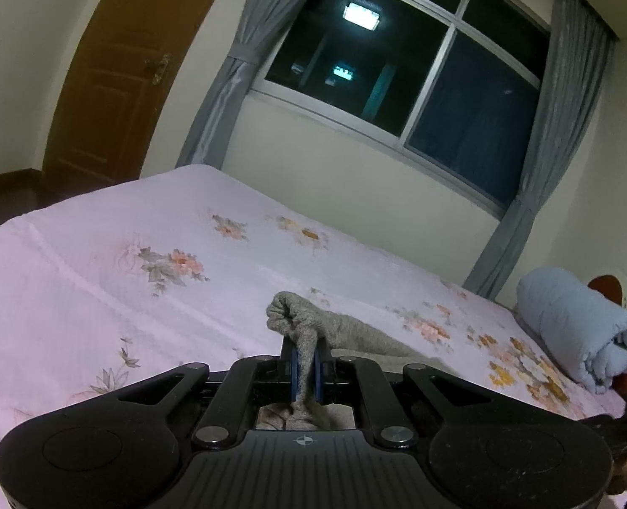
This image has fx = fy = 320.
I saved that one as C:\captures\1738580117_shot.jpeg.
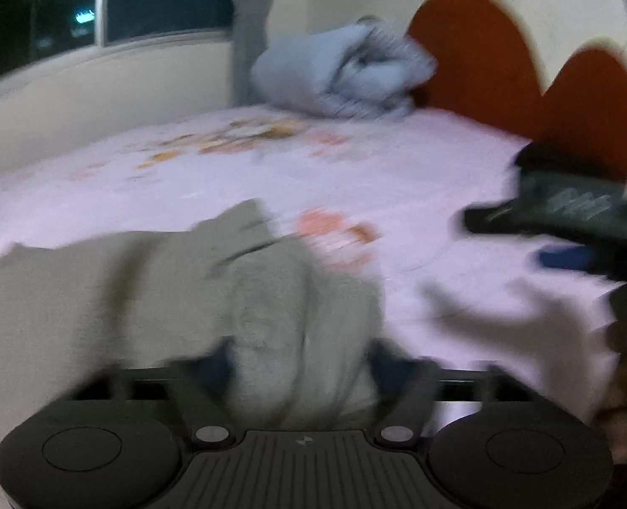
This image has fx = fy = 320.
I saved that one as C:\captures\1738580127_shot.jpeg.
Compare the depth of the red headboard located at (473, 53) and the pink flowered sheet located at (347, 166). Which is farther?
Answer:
red headboard
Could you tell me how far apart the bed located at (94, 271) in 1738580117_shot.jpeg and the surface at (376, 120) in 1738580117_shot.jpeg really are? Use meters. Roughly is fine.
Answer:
1.5
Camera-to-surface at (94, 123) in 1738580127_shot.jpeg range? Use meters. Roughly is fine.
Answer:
1.2
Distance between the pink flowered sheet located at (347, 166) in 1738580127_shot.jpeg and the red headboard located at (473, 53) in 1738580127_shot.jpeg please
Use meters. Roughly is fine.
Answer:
0.8
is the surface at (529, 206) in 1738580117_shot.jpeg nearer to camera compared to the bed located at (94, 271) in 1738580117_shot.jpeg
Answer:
nope
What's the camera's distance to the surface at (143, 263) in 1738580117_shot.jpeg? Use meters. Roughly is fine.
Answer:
0.4
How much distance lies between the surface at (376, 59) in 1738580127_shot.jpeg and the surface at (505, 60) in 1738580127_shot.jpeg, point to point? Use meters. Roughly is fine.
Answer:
0.4
